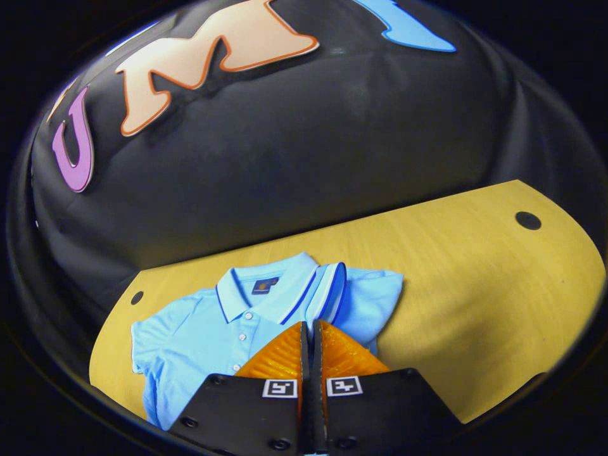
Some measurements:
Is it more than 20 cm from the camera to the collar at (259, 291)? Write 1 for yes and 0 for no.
1
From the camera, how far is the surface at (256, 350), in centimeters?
About 18.6 cm
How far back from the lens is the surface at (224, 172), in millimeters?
About 312 mm
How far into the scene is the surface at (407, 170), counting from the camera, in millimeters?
About 318 mm
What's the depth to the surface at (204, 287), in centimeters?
About 34.0 cm
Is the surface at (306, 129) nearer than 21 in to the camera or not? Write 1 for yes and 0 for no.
1
